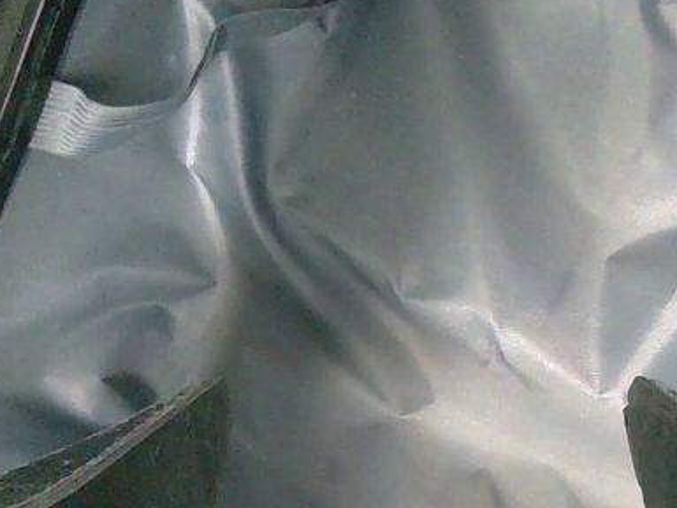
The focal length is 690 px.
Input: How far ahead of your fingertips is the elastic strap near 108,113, counting only the way the gripper faces?
Output: 10.1cm
Input: does the tool need to go right to center on the elastic strap near 108,113
(Y/N)
Output: N
